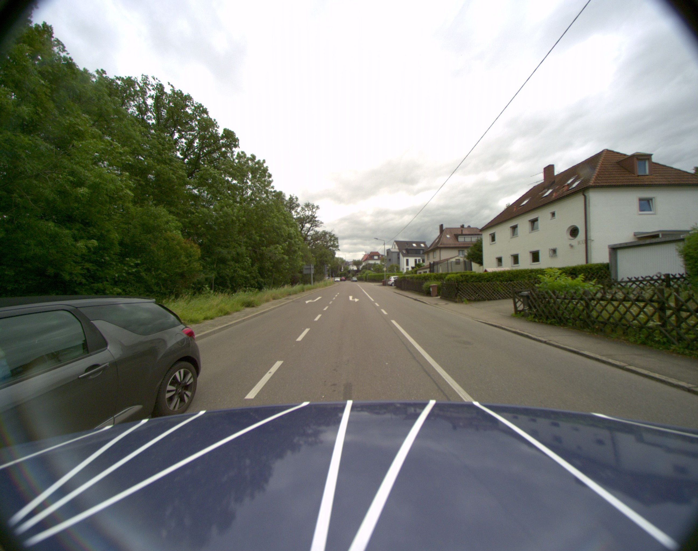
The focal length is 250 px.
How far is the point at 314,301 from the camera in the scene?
17555 millimetres

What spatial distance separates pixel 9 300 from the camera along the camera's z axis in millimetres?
7917

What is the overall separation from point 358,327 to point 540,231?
68.5 feet

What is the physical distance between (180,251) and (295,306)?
7.06 meters

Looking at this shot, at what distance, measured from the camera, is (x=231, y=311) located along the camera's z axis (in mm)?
11309

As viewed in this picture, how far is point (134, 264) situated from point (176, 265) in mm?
1808

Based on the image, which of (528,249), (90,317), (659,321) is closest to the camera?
(90,317)

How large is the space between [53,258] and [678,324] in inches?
625

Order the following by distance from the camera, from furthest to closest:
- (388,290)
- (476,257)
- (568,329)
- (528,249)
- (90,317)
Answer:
(476,257) → (388,290) → (528,249) → (568,329) → (90,317)

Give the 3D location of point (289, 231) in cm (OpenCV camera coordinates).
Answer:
(-738, -563, 2976)

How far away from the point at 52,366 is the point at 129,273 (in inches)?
494

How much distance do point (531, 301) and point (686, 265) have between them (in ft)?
14.7

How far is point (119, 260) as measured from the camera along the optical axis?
40.3 feet

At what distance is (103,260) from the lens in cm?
1040

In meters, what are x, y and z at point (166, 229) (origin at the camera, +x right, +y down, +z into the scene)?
(-10.34, -2.74, 13.76)

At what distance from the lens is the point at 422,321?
30.5 ft

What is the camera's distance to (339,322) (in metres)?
9.13

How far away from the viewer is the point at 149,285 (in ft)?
41.6

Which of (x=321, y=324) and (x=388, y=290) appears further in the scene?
(x=388, y=290)

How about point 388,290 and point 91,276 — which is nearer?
point 91,276

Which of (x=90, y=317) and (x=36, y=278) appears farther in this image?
(x=36, y=278)

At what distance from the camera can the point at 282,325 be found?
8910 millimetres

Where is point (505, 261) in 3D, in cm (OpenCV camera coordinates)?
(1612, -180, 2549)
